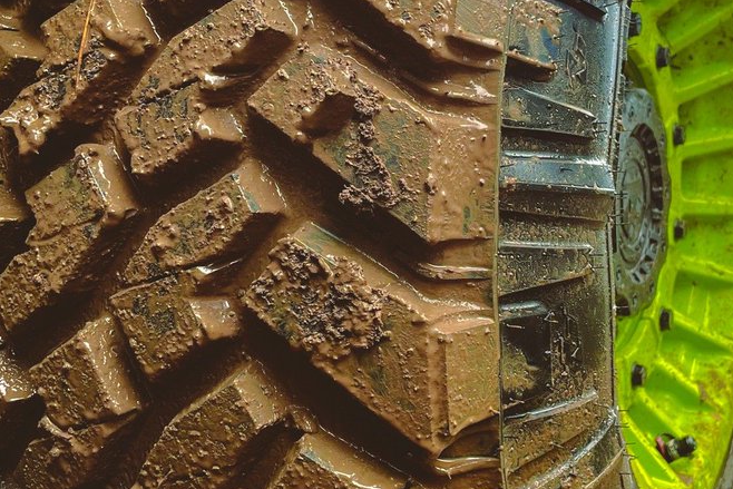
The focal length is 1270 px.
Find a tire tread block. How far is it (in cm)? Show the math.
Pixel: (373, 320)
Edge pixels: (269, 261), (494, 413)
Apparent size = sqrt((494 - 269)^2 + (413 - 261)^2) = 272 px
Physical size: about 10.0 cm
Distance = focal length * physical size / apparent size = 1270 * 10.0 / 272 = 46.7 cm
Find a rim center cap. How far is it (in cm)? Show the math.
Pixel: (641, 203)
Edge pixels: (629, 314), (643, 90)
Apparent size = sqrt((643 - 629)^2 + (314 - 90)^2) = 224 px
Physical size: about 14.8 cm
Distance = focal length * physical size / apparent size = 1270 * 14.8 / 224 = 83.9 cm
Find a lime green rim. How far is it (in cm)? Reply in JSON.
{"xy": [701, 205], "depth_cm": 92.3}
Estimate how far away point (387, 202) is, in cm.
46.8
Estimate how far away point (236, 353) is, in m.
0.480
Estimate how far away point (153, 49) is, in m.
0.499
